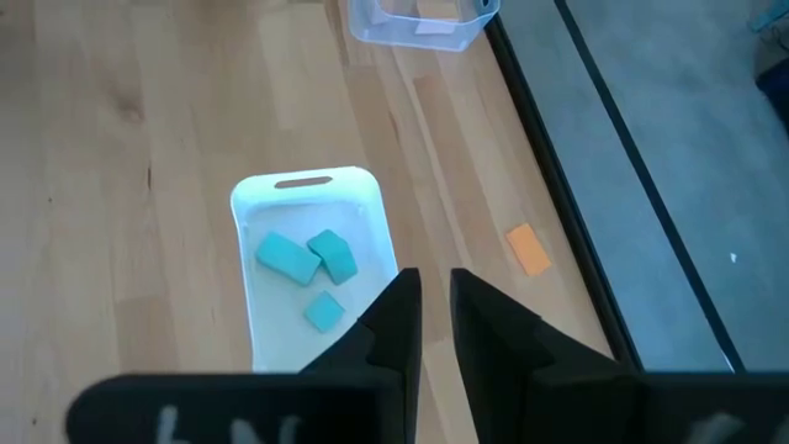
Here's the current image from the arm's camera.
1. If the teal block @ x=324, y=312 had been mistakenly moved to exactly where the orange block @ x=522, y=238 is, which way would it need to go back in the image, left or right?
left
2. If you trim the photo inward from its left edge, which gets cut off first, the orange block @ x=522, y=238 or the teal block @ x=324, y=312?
the teal block
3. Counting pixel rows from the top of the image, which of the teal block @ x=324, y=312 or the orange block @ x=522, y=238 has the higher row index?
the teal block
